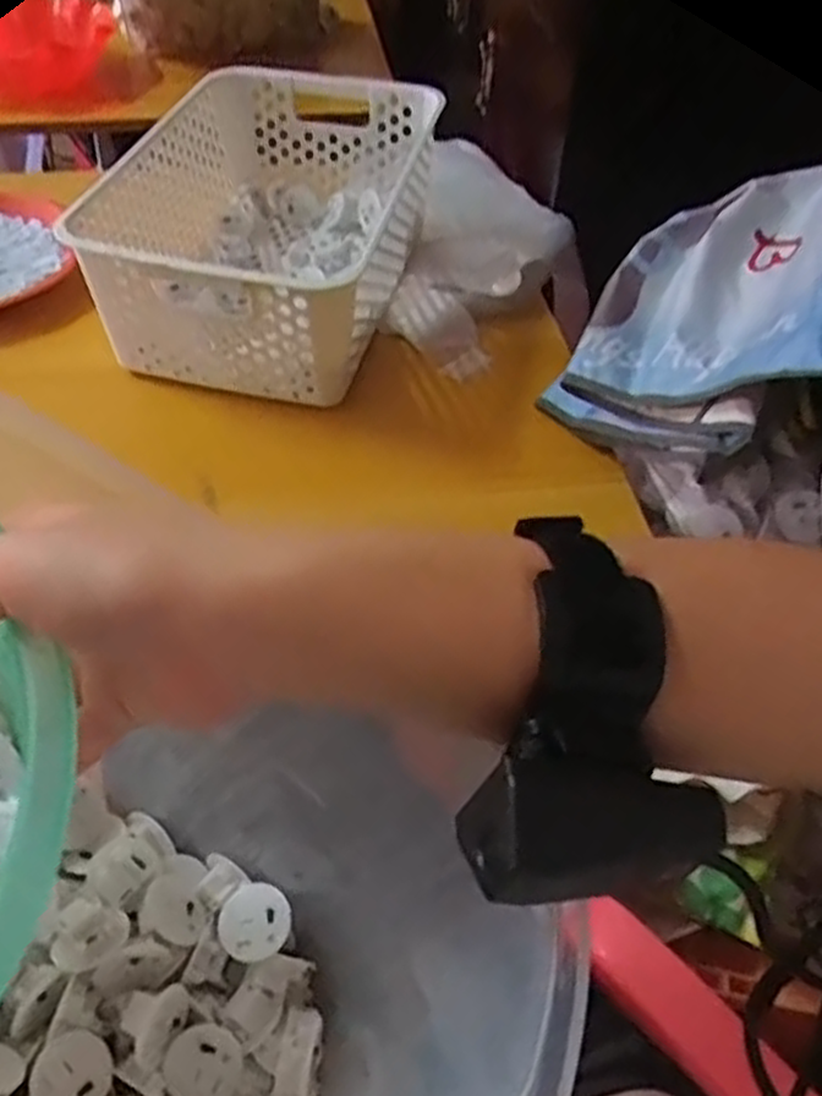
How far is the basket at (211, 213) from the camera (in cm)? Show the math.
Endpoints: (56, 223), (420, 223)
True span ≈ 27.9 cm
Apparent span = 420 - 56 = 364 px
Focal length ≈ 860 px
Distance = focal length * true span / apparent span = 860 * 27.9 / 364 = 65.9 cm
